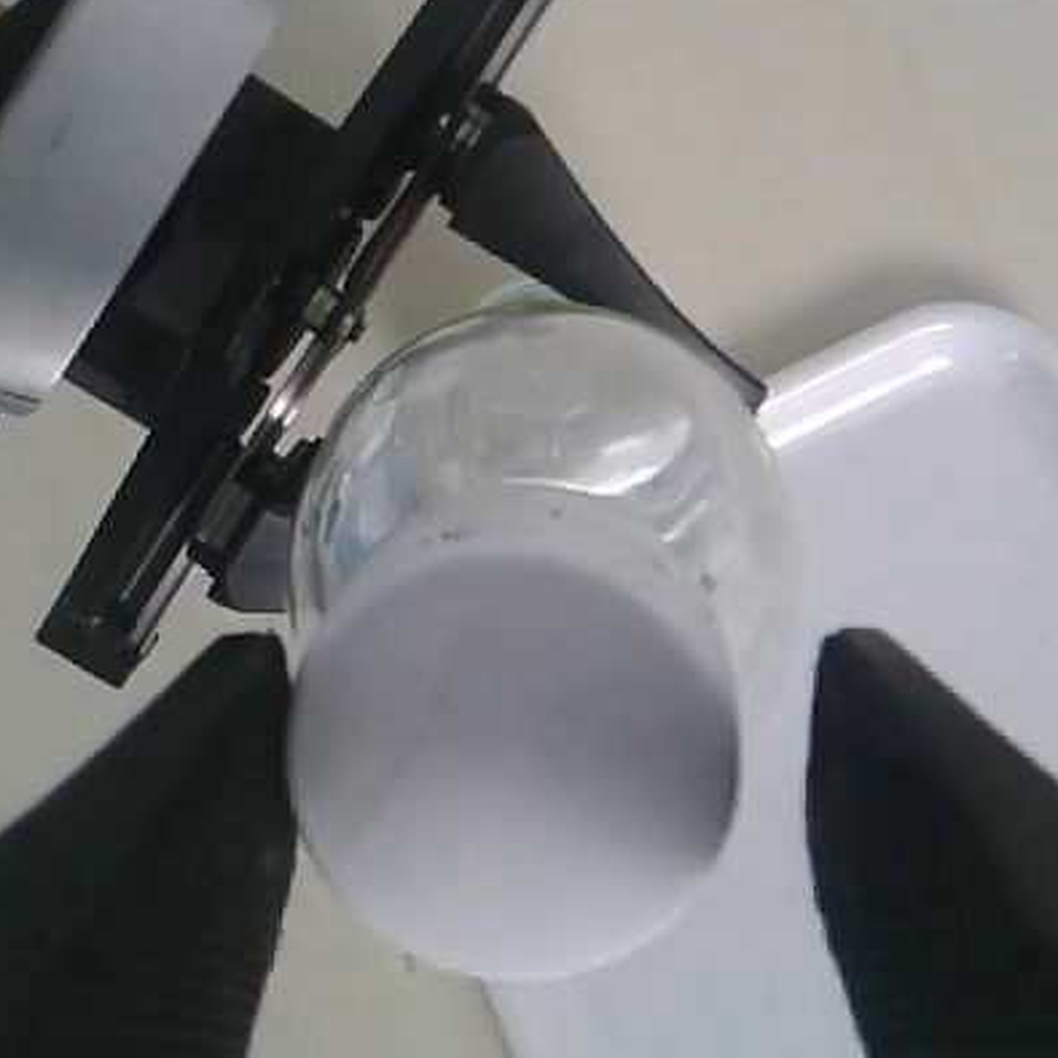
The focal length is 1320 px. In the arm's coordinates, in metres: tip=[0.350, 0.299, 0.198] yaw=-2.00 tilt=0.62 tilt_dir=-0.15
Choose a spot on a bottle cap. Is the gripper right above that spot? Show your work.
Bottle cap: pixel (514, 766)
Going straight down, the gripper lands at: (558, 736)
Error right in the image ~ 0.000 m
Error up in the image ~ -0.001 m
Image right, in the arm's axes = (cos(yaw), sin(yaw)) = (cos(-2.00), sin(-2.00)) = (-0.416, -0.909)
Image up, in the arm's axes = (-sin(yaw), cos(yaw)) = (0.909, -0.416)
Move = error right * image right + error up * image up = 0.000 * (-0.416, -0.909) + (-0.001) * (0.909, -0.416) = (-0.001, 0.000) m
Target = tip + move = (0.350, 0.299) + (-0.001, 0.000) = (0.349, 0.299) m
Distance to move = sqrt((-0.001)**2 + 0.000**2) = 0.001 m
Lined up (within 0.02 m)? 0.001 < 0.02, so yes
